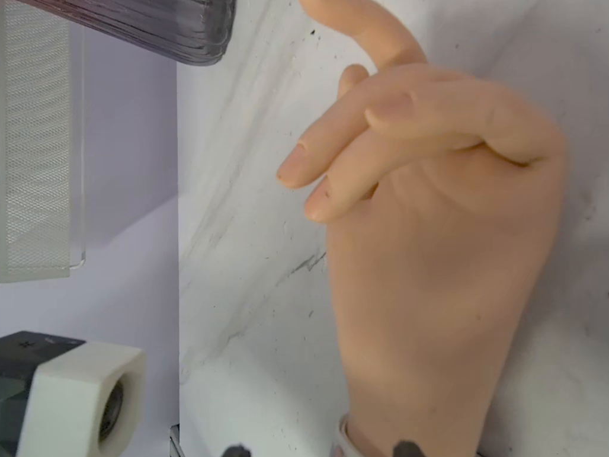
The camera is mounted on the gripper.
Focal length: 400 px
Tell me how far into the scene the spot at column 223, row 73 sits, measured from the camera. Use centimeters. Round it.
40 cm
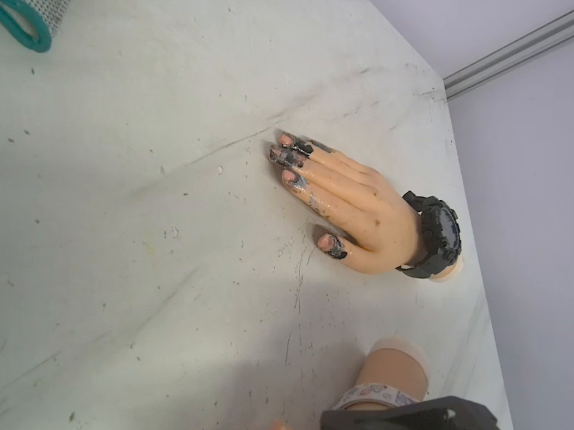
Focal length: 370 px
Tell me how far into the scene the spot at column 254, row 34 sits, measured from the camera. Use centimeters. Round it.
30 cm
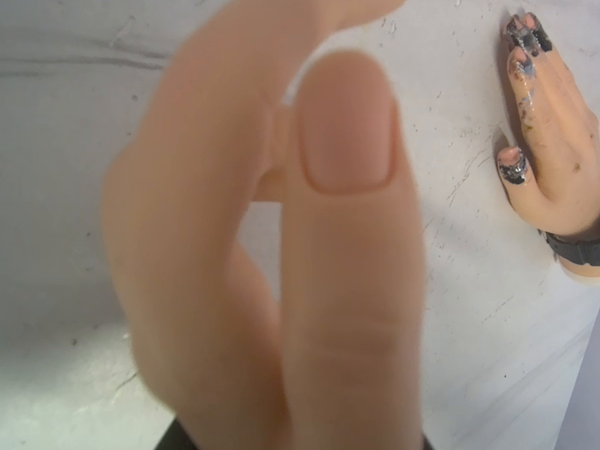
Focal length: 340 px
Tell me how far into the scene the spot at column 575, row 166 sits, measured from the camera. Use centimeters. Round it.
22 cm
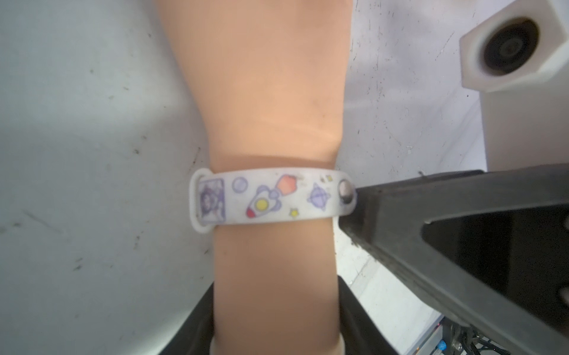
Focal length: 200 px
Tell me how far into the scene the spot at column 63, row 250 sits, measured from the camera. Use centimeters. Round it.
7 cm
